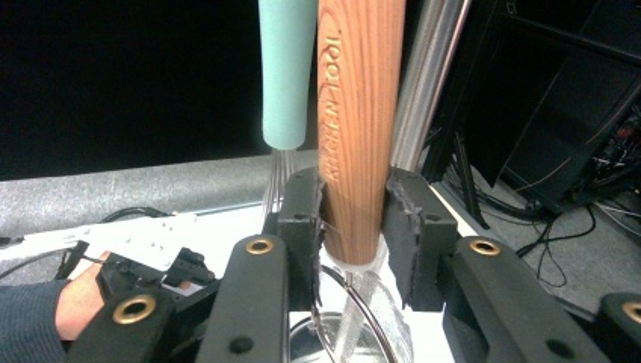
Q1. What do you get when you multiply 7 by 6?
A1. Seven times six is 42.

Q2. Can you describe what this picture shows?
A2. A black gripper holds a wood-look handle beside a teal-handled utensil and a shiny metal rod, with a person's hand and another black device at the lower left.

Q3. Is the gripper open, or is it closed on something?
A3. Closed on something

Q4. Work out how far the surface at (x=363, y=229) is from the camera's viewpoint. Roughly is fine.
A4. approx. 10 centimetres

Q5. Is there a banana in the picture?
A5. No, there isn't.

